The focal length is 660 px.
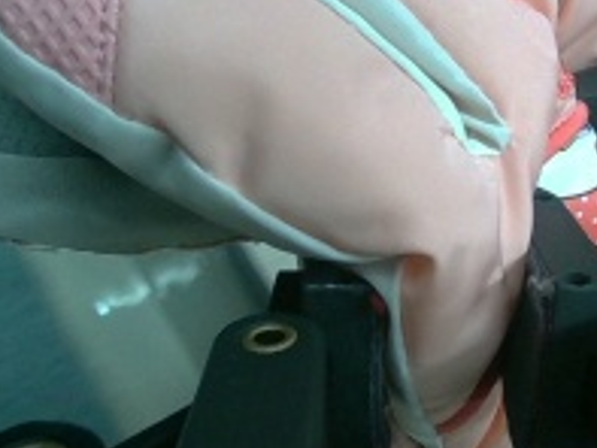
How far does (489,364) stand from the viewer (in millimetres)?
88

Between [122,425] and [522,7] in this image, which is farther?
[122,425]

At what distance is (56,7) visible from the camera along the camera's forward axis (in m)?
0.07

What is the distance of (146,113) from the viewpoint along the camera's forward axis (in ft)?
0.22

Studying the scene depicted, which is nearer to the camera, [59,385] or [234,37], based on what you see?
[234,37]

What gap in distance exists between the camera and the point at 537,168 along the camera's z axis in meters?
0.08

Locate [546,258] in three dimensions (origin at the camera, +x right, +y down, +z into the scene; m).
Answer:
(0.030, 0.004, 0.077)

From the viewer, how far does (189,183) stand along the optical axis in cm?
7.3

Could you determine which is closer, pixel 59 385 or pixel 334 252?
pixel 334 252

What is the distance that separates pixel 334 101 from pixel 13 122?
0.125 feet

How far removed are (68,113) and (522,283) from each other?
56mm

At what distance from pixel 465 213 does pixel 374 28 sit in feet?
0.08

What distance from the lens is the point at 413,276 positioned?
77mm

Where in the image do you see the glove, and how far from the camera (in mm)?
(310,80), 68 mm

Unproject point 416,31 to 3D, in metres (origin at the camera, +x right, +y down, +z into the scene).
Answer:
(0.013, -0.021, 0.072)

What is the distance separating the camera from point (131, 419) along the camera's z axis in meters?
0.27

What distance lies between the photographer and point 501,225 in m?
0.08

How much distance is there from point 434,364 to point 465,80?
3.7cm
